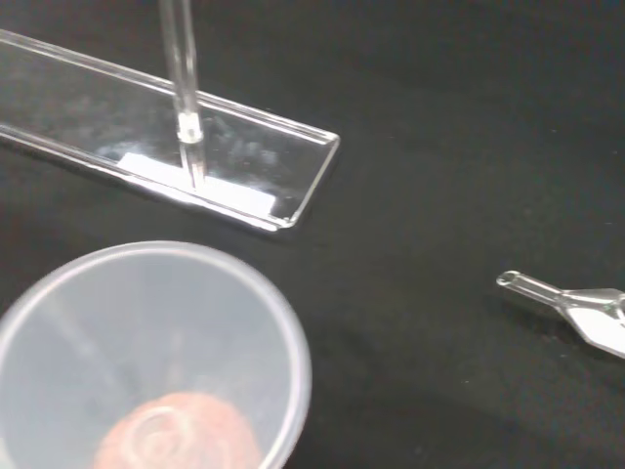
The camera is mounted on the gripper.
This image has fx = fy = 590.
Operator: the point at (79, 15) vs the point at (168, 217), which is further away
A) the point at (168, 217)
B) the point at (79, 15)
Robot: B)
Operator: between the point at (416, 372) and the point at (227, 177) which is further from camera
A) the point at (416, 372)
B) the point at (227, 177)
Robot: B)
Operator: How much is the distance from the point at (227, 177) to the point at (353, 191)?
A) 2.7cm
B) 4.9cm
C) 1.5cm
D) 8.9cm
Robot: D)
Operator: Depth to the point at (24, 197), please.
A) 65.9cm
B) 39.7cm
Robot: B)
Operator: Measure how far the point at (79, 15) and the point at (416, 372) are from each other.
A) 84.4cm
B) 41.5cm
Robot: B)
